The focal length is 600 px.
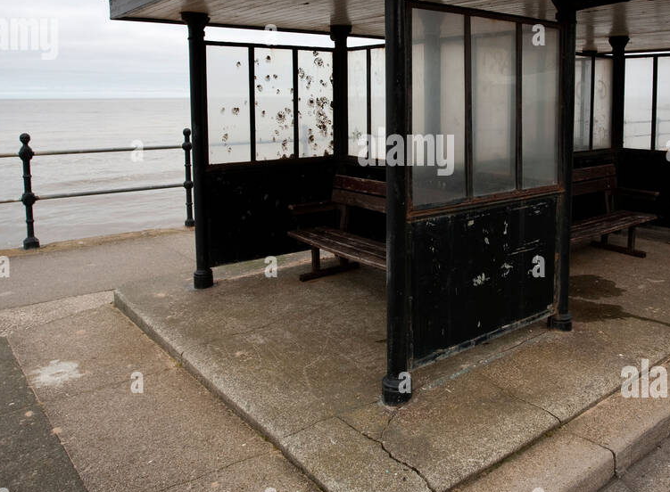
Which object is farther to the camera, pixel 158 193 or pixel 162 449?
pixel 158 193

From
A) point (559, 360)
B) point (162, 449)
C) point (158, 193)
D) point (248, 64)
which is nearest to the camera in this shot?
point (162, 449)

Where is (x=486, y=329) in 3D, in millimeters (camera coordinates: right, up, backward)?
(1066, -577, -4150)

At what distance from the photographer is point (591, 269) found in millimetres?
6097

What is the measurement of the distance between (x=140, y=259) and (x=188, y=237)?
1153 millimetres

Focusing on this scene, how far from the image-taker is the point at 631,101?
25.1ft

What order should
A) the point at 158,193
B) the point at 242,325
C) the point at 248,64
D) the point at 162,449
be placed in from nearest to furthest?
1. the point at 162,449
2. the point at 242,325
3. the point at 248,64
4. the point at 158,193

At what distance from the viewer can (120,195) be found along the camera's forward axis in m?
19.5

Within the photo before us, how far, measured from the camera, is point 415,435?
3247mm

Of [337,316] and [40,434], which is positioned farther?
[337,316]

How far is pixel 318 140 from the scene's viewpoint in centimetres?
665

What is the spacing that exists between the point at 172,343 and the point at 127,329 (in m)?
0.79

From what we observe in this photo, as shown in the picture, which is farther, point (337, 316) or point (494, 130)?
point (337, 316)

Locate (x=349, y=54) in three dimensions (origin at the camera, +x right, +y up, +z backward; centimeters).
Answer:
(16, 213, -650)

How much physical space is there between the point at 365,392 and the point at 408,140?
1.56 m

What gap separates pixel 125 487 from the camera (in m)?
3.11

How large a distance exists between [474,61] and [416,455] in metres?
2.50

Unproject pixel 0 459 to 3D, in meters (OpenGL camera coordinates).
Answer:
(-1.71, -1.09, -3.45)

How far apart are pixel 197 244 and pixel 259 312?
1.06 m

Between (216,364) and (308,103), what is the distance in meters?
3.32

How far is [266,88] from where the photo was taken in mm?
6152

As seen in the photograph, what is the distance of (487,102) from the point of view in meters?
4.06

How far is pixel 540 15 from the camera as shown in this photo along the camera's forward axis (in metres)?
5.16
